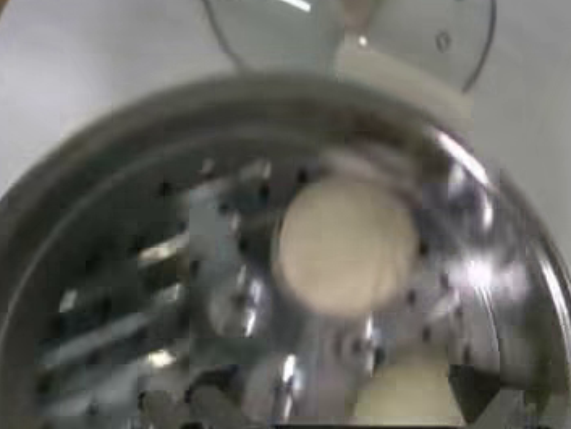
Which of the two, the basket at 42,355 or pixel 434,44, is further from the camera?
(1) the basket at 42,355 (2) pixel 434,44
(2)
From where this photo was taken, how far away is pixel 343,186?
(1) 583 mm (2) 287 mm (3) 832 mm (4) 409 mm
(2)
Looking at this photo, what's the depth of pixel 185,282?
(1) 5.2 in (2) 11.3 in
(2)
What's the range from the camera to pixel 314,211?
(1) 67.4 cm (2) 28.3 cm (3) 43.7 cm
(2)
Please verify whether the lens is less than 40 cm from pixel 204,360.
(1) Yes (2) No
(1)
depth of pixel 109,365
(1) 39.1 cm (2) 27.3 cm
(2)
